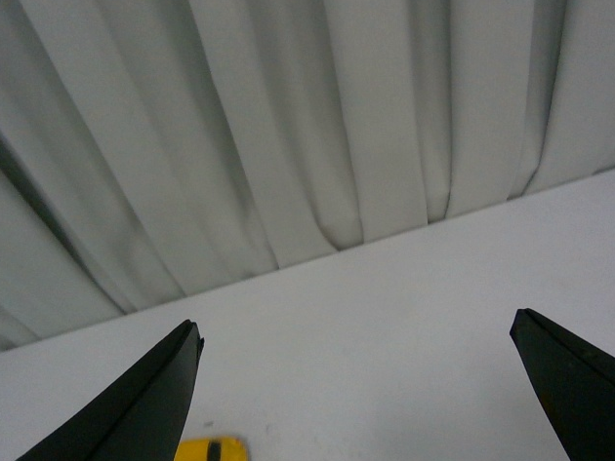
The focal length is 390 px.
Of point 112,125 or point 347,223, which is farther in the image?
point 347,223

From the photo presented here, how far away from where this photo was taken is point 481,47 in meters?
0.391

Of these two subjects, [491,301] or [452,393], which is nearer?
[452,393]

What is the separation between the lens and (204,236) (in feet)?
1.595

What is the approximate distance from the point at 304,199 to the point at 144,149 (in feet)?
0.603

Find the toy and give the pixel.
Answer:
[211,451]

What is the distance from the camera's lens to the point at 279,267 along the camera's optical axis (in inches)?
21.59

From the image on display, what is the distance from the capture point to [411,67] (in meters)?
0.395

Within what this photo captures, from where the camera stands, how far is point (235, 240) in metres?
0.502

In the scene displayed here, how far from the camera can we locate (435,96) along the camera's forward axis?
438 mm

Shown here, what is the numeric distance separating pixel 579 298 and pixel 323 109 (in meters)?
0.334

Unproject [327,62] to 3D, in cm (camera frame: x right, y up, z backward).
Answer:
(2.1, 17.5, -40.6)

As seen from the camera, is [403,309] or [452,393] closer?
[452,393]

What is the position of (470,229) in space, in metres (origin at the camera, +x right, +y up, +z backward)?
(0.219, 0.001, -0.523)

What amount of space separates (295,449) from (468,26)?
17.06 inches

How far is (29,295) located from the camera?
498 millimetres

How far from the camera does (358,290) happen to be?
1.583ft

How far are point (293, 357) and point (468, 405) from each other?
18.1 cm
